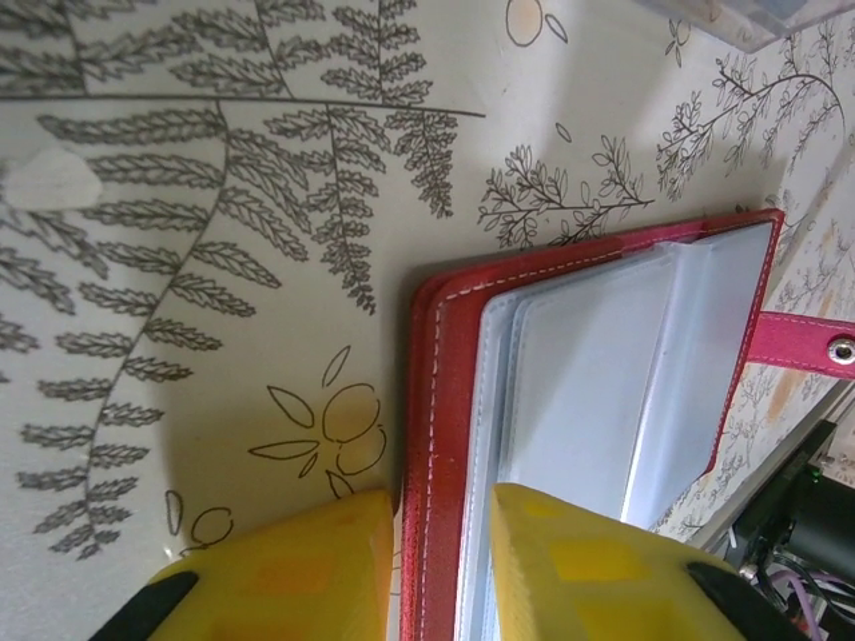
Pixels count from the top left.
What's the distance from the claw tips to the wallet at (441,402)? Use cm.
Close to 2.4 cm.
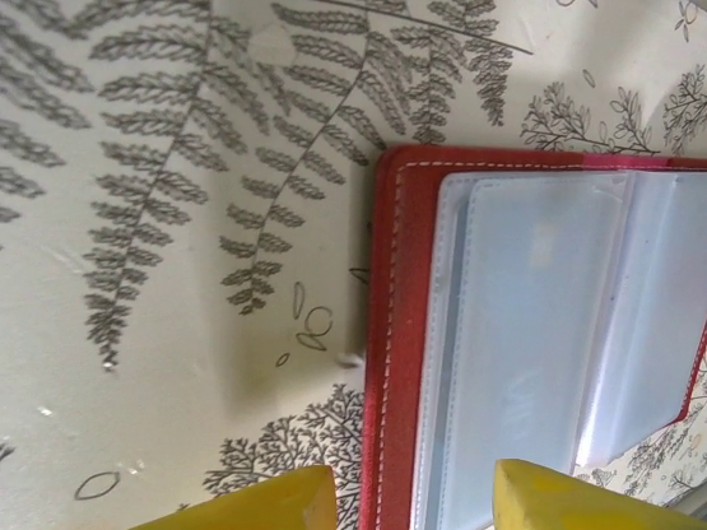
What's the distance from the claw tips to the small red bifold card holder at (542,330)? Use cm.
Close to 5.2 cm.
